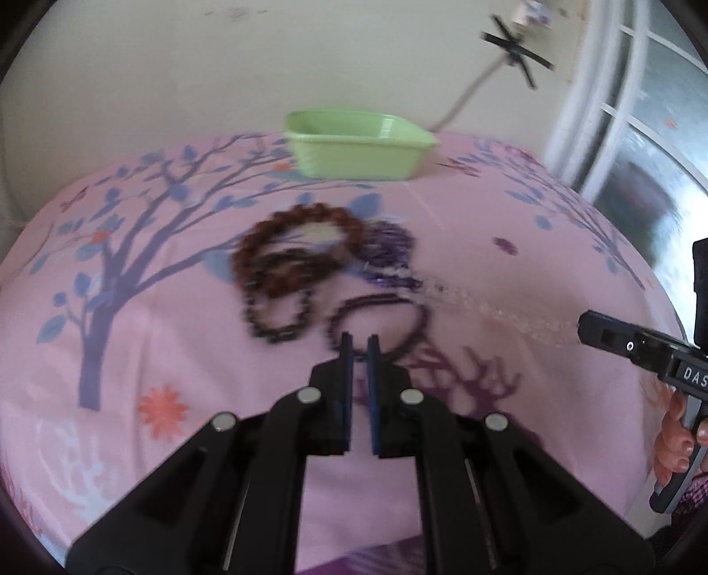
(1) Is the camera closer to the spot at pixel (414,370) than to the spot at pixel (390,385)?
Solution: No.
(2) Tell me the distance from the camera to the spot at pixel (266,325).
Solution: Roughly 0.148 m.
(3) In terms of distance from the camera, does the spot at pixel (474,327) exceed the spot at pixel (304,231)?
Solution: No.
(4) Compute the norm of the vector from the spot at pixel (303,338) to the spot at pixel (451,495).
Solution: Roughly 0.118 m.
(5) The spot at pixel (451,495) — depth?
Solution: Roughly 0.043 m.
(6) What is the Euclidean distance between the spot at pixel (474,327) and the spot at pixel (304,231)?
Solution: Roughly 0.144 m.
